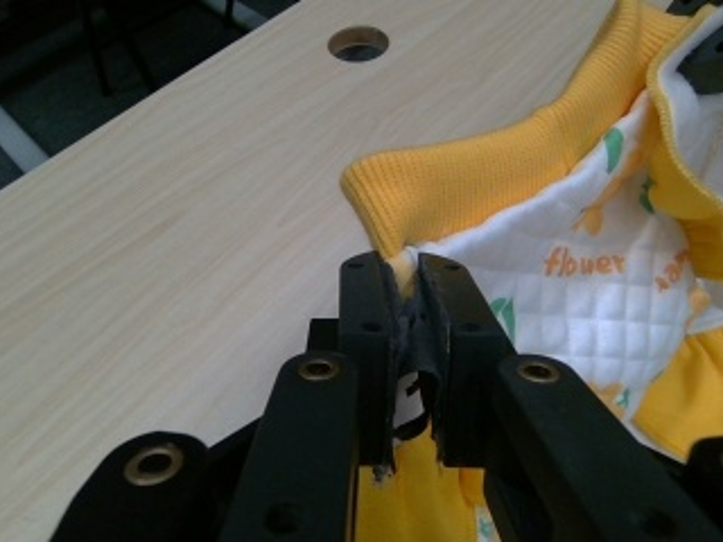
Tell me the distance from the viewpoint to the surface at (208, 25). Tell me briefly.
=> It's about 1471 mm away.
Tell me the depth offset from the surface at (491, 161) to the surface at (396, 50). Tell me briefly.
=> Something like 288 mm.
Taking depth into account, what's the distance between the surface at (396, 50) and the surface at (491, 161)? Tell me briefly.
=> Just about 326 mm.
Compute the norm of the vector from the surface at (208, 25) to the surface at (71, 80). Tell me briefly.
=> approx 431 mm
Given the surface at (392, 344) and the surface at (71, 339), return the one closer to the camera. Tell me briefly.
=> That's the surface at (392, 344).
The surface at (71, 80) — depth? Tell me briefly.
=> 1418 mm.
